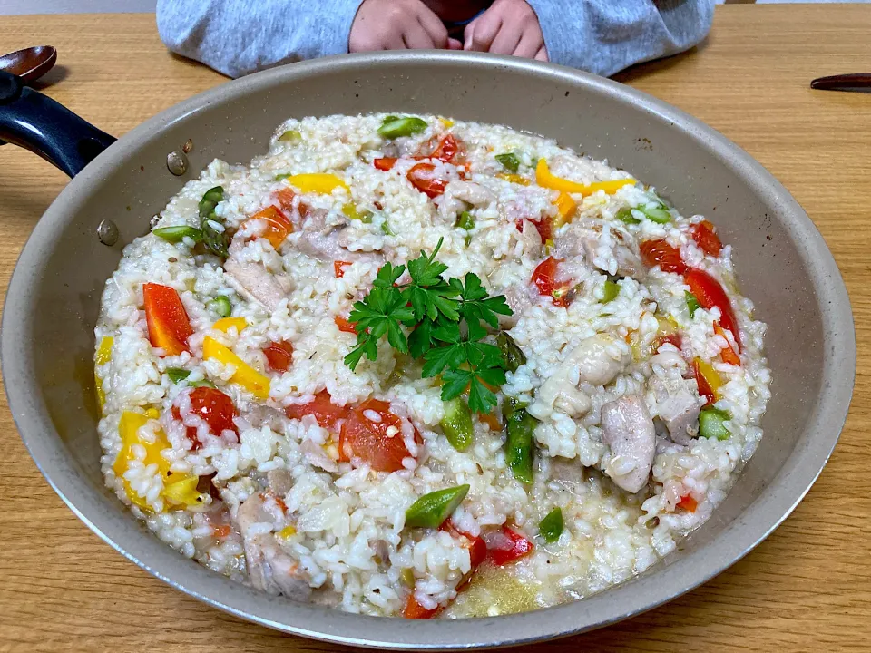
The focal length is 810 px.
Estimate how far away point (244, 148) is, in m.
0.369
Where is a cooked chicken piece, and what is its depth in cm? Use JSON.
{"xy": [269, 554], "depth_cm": 23.7}
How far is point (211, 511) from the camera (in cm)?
25.7
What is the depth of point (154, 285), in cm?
30.1
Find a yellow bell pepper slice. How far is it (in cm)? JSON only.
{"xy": [574, 185], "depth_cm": 35.6}
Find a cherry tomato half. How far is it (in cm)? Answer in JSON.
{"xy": [374, 437], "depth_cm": 26.0}
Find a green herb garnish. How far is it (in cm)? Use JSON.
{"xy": [435, 326], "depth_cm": 27.4}
